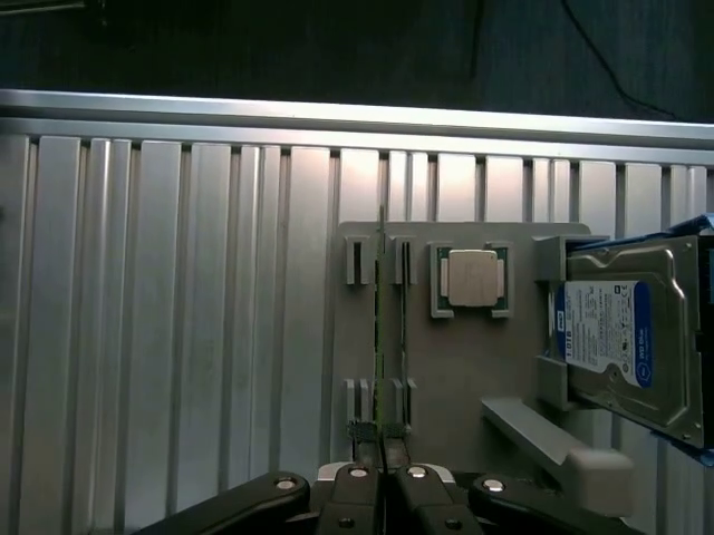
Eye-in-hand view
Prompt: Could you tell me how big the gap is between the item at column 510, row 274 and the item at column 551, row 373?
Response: 0.04 m.

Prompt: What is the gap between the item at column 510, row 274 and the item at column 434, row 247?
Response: 0.03 m.

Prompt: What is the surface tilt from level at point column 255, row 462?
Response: 0°.

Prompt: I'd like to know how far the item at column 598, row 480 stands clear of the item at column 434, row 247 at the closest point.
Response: 0.07 m.

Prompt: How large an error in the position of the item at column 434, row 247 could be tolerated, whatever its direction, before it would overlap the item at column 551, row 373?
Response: 0.08 m.

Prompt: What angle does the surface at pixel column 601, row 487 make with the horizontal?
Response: 2°.

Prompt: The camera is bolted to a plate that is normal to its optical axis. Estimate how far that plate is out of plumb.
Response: 86°.

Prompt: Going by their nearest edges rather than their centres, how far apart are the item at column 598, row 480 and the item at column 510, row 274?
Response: 0.06 m.

